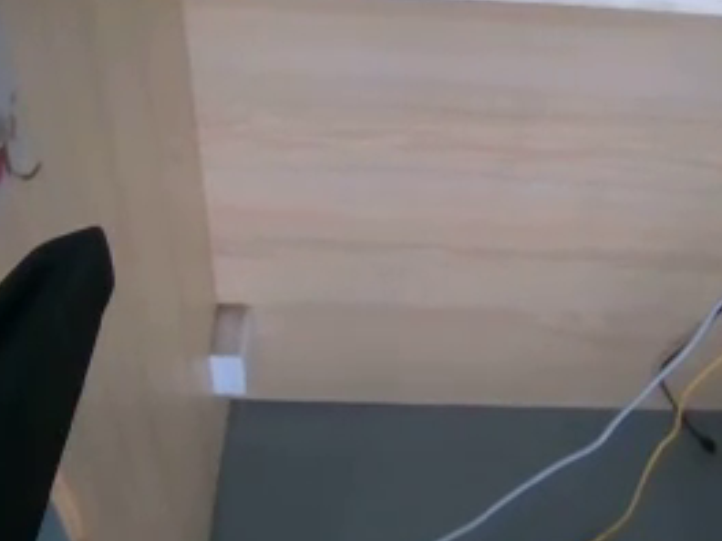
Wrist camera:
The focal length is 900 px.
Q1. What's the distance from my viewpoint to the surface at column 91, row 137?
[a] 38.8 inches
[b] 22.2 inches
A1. [b]

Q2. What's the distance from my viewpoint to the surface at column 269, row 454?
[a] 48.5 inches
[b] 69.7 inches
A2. [a]

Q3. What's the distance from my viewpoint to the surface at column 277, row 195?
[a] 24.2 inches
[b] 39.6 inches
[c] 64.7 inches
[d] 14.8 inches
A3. [b]

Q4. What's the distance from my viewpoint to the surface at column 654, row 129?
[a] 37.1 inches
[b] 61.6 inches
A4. [a]

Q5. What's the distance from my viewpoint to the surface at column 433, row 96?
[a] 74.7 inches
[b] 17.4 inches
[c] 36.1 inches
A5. [c]

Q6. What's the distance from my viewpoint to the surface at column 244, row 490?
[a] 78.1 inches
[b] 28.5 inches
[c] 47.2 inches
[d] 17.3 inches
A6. [c]

